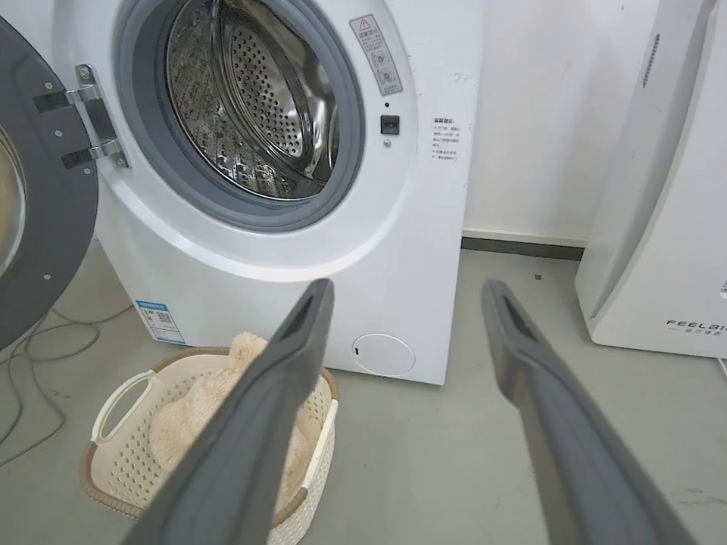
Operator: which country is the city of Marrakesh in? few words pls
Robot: Morocco, in North Africa
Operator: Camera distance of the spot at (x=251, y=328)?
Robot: ~70.6 cm
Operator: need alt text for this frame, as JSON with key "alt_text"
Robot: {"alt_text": "Two gray gripper fingers in front of a white washing machine, with a basket holding a fluffy item on the floor"}
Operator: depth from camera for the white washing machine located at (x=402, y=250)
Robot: ~51.4 cm
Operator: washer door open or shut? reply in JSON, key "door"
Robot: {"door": "open"}
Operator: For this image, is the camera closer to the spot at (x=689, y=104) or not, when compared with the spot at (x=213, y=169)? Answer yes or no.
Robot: yes
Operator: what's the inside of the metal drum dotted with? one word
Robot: Holes
